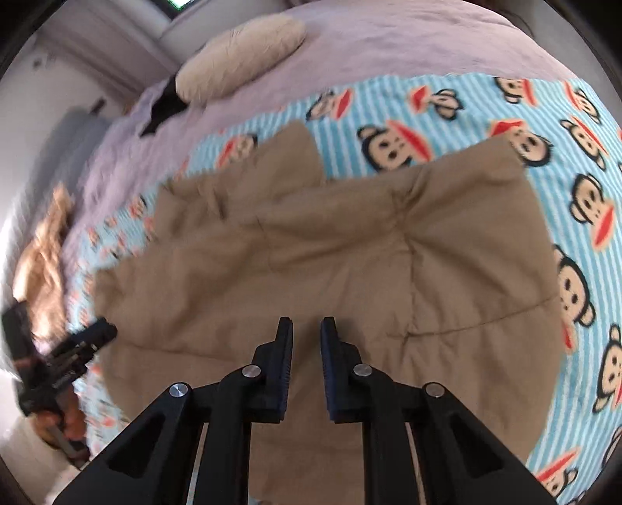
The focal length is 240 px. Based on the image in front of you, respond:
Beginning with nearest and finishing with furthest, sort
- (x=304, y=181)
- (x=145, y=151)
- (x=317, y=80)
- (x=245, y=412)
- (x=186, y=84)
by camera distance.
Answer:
(x=245, y=412) < (x=304, y=181) < (x=317, y=80) < (x=186, y=84) < (x=145, y=151)

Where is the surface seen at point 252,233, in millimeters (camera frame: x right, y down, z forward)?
(-34, -22, 156)

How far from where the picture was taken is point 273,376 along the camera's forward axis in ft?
0.25

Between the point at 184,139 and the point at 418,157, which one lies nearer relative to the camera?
the point at 418,157

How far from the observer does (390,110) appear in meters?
0.23

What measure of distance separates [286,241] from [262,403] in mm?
105

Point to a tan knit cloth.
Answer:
(42,264)

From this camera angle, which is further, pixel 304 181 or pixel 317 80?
pixel 317 80

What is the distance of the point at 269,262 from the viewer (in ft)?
0.52

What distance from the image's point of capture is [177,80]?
410 millimetres

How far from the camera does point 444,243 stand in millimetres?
129

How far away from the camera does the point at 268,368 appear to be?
0.268 ft

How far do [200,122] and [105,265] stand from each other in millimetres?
418

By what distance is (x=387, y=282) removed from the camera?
0.459 feet

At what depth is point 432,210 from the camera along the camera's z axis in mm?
136

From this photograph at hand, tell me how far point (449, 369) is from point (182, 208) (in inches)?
11.60

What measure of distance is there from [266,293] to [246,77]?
0.49 meters

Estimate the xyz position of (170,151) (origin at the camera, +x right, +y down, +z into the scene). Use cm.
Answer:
(-32.1, -27.4, 46.3)

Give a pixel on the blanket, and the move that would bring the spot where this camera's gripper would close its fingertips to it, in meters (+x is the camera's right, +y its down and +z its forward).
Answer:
[427,101], offset (0.147, -0.234, 0.079)
